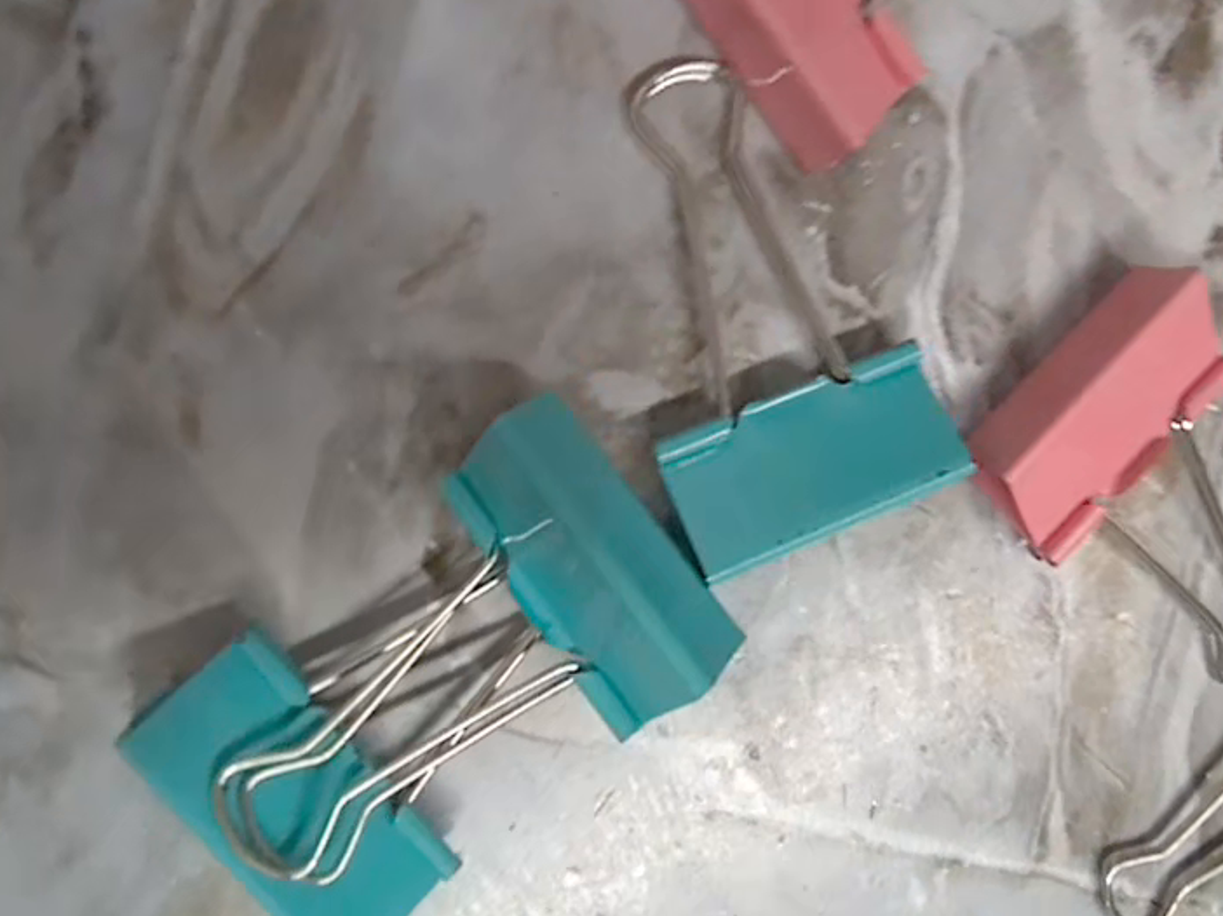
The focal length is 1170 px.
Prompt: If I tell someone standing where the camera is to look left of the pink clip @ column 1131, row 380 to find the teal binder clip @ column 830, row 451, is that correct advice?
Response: yes

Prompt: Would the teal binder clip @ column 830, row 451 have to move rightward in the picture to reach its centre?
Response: no

